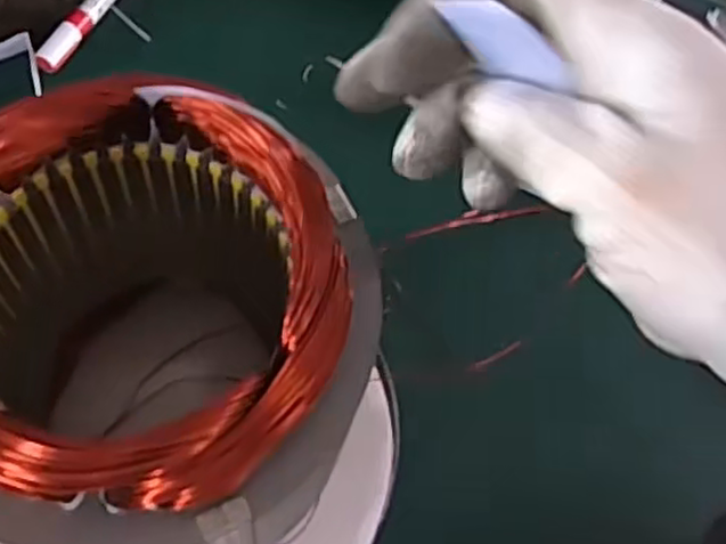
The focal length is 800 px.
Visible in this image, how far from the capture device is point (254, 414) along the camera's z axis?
0.696ft

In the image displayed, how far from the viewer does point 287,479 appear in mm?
318

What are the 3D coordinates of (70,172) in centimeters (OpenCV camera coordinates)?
(-10.2, -3.4, 26.7)

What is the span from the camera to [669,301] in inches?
7.42

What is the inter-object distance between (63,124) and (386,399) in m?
0.20

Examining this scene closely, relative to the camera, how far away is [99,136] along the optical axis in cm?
26.7

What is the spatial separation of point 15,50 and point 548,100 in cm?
36.5

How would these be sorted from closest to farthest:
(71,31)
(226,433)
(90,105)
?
(226,433), (90,105), (71,31)

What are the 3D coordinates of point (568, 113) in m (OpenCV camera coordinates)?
(0.049, -0.038, 0.195)

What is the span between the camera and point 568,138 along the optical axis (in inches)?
7.56

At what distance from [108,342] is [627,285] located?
0.26 m

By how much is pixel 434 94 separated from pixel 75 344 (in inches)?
8.82

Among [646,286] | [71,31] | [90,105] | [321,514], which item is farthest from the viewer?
[71,31]

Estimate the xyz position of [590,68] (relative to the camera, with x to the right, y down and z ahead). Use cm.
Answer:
(5.4, -4.9, 19.6)

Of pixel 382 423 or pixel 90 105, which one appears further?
pixel 382 423

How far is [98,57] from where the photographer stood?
0.47m

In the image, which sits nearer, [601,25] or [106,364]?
[601,25]

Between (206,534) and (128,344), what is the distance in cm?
17.0

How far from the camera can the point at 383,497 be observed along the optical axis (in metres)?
0.36

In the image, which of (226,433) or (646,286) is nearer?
(646,286)

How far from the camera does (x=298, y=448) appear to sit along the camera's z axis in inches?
12.59

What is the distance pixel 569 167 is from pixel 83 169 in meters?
0.16

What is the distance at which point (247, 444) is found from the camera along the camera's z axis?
0.22 metres
